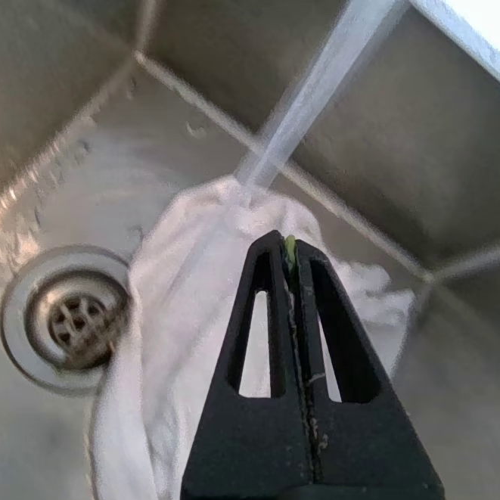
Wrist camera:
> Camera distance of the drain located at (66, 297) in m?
0.424 m
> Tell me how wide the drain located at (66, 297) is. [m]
0.102 m
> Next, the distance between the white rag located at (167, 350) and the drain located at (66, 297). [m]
0.099 m
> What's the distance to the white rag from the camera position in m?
0.429 m
